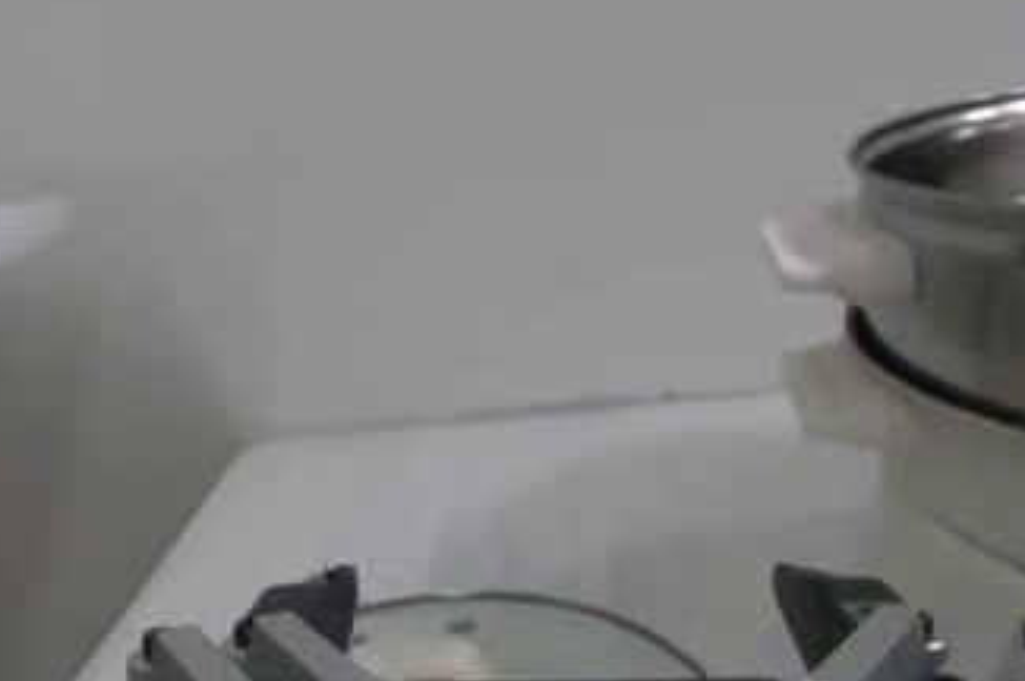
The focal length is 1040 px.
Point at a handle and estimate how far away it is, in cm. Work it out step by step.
Position in the image: (837, 256)
Endpoints: (779, 275), (904, 244)
Apparent size = √((904 − 779)² + (275 − 244)²) = 129 px
True size ≈ 4.4 cm
Depth = focal length × true size ÷ apparent size = 1040 × 4.4 ÷ 129 = 35.5 cm
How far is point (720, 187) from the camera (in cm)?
70.5
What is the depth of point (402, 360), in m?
0.76
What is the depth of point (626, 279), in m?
0.73
